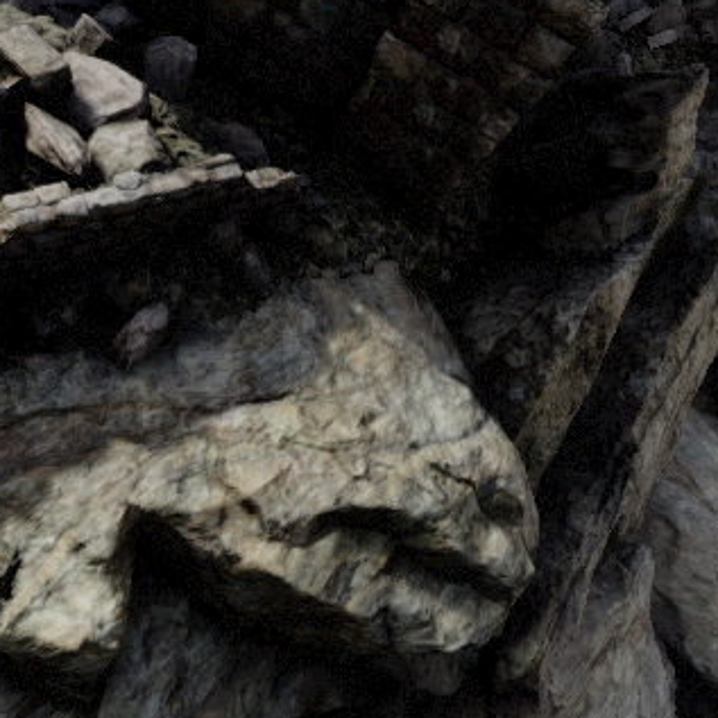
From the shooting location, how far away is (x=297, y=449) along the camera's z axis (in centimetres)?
534

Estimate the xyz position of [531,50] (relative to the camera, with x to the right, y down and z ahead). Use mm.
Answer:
(1278, -2413, 5845)

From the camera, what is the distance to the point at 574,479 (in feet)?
28.1

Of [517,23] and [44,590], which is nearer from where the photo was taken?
[44,590]

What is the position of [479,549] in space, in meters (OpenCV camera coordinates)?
(0.86, 1.45, 6.00)

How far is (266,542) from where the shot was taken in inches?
195

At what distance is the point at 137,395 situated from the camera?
16.1 ft

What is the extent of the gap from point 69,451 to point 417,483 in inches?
103

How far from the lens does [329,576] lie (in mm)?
5166

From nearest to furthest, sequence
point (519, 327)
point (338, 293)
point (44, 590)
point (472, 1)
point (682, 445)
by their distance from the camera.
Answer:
point (44, 590) → point (472, 1) → point (338, 293) → point (519, 327) → point (682, 445)

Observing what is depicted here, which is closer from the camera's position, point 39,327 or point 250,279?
point 39,327

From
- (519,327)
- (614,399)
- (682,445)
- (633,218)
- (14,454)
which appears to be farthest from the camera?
(682,445)

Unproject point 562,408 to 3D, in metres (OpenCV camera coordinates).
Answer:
(1.91, 0.46, 7.71)

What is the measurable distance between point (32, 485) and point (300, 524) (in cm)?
181

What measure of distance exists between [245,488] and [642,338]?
6.52 meters

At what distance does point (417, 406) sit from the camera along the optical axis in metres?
6.13

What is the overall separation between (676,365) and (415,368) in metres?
5.06

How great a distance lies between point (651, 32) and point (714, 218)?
4040mm

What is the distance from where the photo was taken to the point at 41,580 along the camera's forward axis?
4.02 m

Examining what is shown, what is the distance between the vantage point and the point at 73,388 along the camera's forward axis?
4.69 m

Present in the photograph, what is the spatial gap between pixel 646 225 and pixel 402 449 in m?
4.53

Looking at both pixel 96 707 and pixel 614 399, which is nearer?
pixel 96 707

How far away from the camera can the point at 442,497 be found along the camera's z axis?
577 centimetres
